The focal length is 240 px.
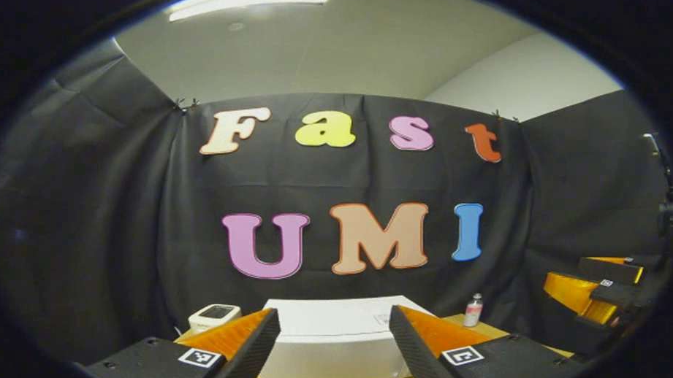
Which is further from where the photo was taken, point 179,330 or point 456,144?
point 456,144

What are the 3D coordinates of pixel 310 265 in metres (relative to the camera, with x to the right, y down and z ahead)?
(-0.082, 0.276, 0.705)

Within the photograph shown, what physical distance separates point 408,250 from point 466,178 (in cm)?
41.6

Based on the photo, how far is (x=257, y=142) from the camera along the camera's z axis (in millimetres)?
794

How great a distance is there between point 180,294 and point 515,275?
1.34 metres

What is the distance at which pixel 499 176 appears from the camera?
2.804 feet

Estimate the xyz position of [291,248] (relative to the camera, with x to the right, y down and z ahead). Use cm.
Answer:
(-14.6, 21.5, 71.6)

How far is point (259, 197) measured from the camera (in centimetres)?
74.4

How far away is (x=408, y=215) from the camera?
2.508ft

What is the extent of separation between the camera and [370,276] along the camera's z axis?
0.71m

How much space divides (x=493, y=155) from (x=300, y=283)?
3.283 ft

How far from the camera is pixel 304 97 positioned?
2.870ft

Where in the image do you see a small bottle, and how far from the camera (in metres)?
[472, 309], 0.556 metres

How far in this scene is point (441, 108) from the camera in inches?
36.18

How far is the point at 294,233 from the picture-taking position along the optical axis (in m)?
0.73

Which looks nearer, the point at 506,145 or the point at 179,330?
the point at 179,330

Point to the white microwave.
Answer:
[335,351]

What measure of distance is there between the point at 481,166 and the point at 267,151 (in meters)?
0.87
